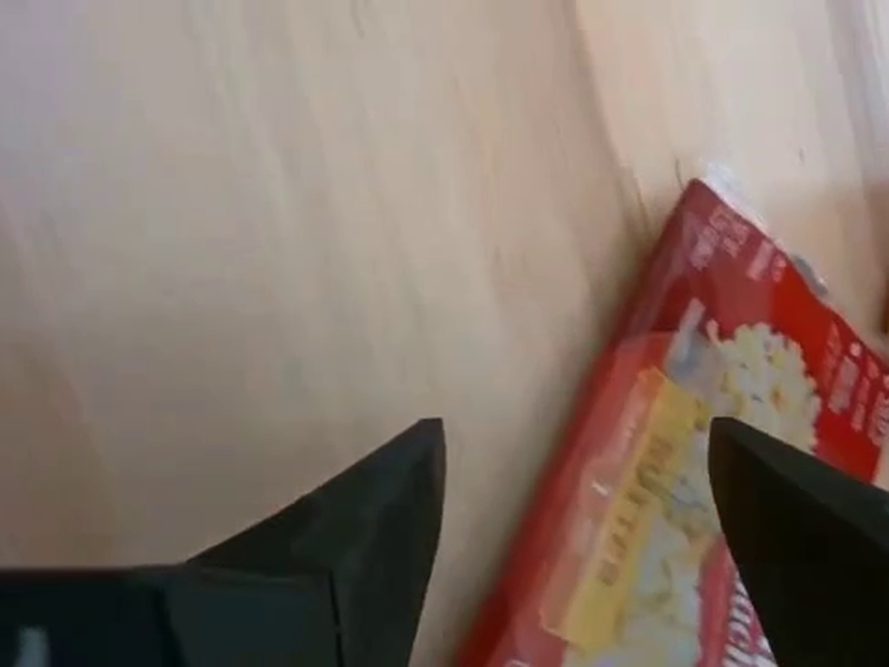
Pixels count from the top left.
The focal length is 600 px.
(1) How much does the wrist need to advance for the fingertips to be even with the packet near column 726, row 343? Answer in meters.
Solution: 0.046 m
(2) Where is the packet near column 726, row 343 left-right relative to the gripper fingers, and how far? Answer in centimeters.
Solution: right: 3.9 cm
